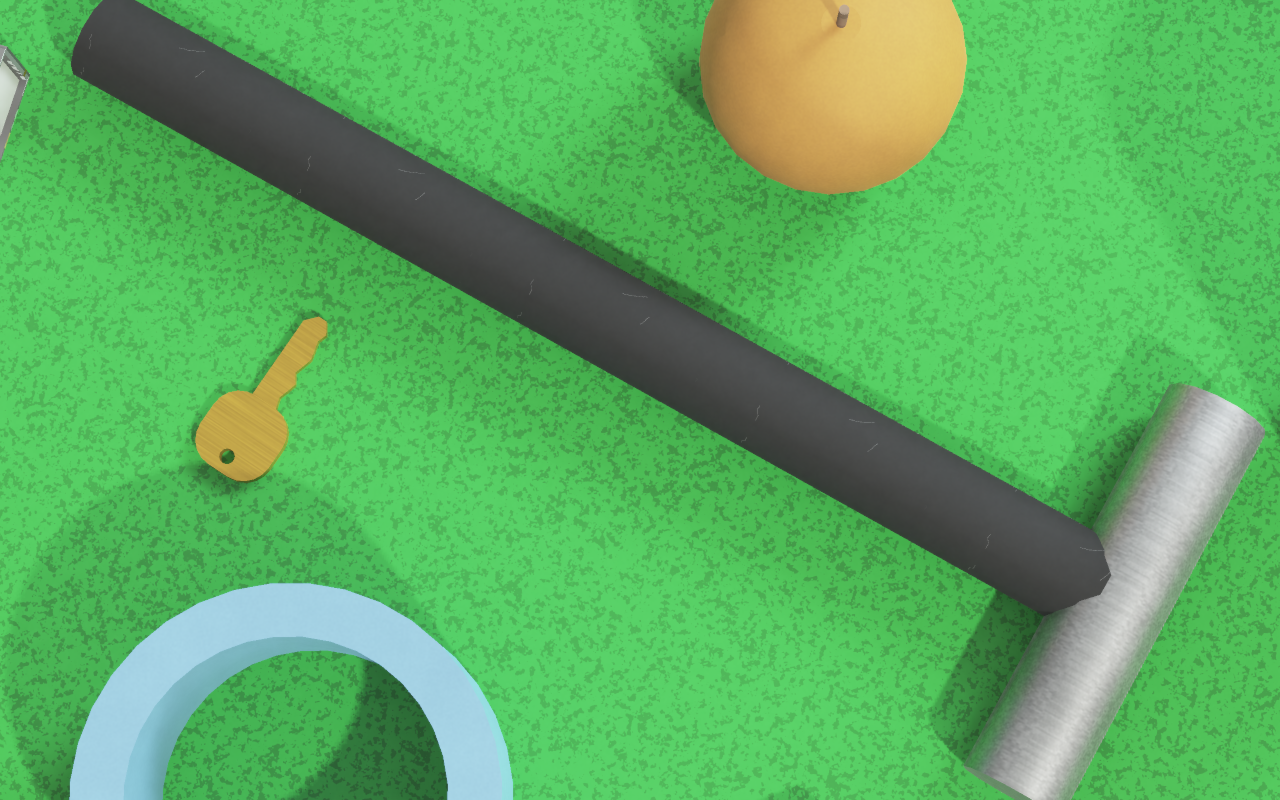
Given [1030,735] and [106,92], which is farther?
[106,92]

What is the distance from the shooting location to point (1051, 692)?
0.62 metres

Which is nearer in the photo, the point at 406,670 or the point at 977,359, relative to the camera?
the point at 406,670

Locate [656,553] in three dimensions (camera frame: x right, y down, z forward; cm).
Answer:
(0.4, 3.9, 65.1)

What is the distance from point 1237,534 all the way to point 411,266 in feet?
0.73

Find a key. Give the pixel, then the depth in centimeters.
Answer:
(258,412), 65.3 centimeters

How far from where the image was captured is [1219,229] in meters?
0.66

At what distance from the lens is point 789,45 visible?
611 mm

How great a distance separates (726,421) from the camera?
0.64m

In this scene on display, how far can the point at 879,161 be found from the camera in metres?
0.62

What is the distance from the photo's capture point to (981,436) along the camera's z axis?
655 mm

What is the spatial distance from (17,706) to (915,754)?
8.97 inches

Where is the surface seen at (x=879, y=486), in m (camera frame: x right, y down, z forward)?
(0.059, 0.021, 0.629)

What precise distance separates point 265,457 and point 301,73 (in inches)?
4.07

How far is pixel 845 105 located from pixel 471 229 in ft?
0.33

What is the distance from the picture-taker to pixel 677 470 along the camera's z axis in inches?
25.75

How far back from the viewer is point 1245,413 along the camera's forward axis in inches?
24.81
